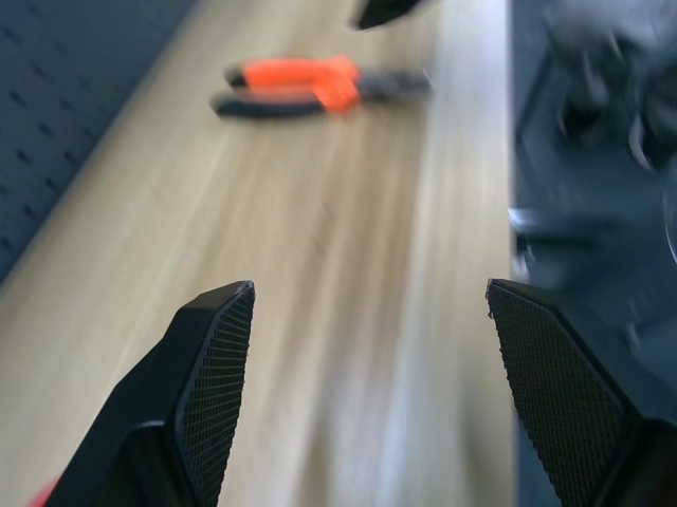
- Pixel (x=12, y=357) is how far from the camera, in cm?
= 21.7
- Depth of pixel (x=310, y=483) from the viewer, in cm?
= 17.2
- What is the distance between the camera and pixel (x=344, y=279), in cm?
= 22.0
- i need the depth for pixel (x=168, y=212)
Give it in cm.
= 25.8
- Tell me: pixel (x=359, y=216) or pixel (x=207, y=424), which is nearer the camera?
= pixel (x=207, y=424)
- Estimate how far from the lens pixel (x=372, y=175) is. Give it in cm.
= 25.6
